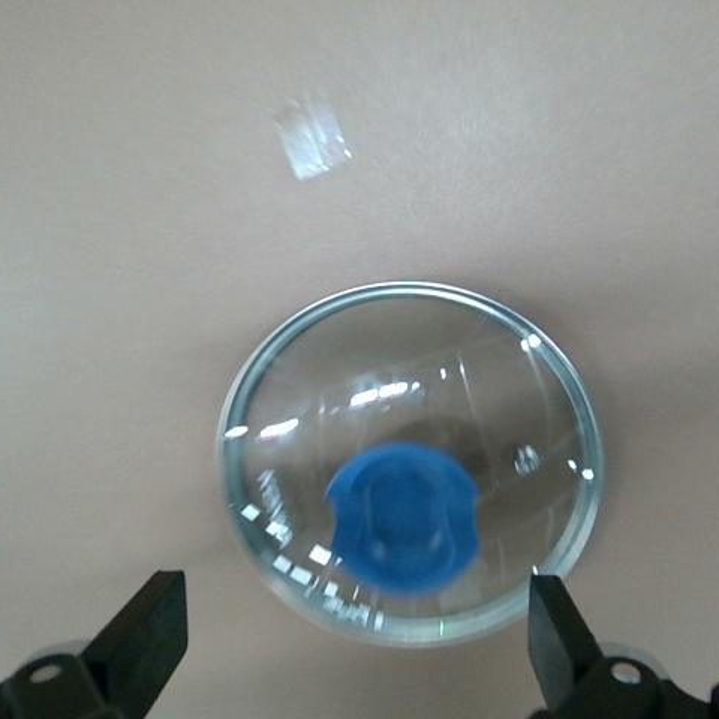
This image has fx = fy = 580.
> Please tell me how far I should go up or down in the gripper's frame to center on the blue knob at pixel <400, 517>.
Up 0.1 cm
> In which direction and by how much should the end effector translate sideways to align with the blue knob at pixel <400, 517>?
Right 1.2 cm
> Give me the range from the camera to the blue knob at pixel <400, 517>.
21.7 cm
